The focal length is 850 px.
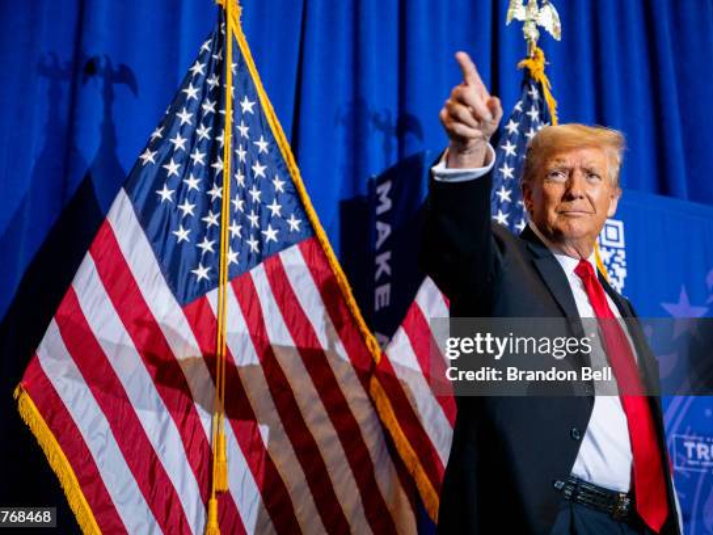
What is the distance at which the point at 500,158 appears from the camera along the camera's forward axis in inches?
107

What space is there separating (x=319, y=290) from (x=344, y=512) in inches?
23.4

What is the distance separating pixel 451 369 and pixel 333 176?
149 cm

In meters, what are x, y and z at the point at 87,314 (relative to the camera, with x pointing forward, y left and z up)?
(2.07, 0.65, -0.11)

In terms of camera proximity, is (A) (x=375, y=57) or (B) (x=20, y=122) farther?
(A) (x=375, y=57)

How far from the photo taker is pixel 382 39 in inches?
123

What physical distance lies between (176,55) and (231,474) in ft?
4.60

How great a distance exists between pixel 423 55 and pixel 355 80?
0.30 m

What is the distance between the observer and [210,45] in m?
2.42

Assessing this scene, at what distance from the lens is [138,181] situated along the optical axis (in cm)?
222

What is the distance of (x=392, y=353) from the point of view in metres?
2.35

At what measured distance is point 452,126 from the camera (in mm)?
1121

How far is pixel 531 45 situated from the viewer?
287 centimetres

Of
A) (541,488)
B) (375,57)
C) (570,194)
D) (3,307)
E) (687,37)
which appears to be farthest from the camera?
(687,37)

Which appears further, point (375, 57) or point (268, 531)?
point (375, 57)

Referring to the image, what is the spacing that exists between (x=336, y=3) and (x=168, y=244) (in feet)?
4.29

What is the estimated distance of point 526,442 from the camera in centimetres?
127

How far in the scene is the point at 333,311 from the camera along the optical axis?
92.8 inches

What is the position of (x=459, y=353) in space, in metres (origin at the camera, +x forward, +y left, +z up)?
(1.44, -0.17, -0.14)

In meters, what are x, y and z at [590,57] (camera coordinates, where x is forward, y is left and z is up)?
(3.61, -0.99, 0.89)

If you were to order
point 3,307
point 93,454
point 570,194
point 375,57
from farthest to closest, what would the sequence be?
point 375,57 > point 3,307 > point 93,454 > point 570,194

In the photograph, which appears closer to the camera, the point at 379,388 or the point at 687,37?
the point at 379,388

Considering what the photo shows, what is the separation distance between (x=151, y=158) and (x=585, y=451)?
1406mm
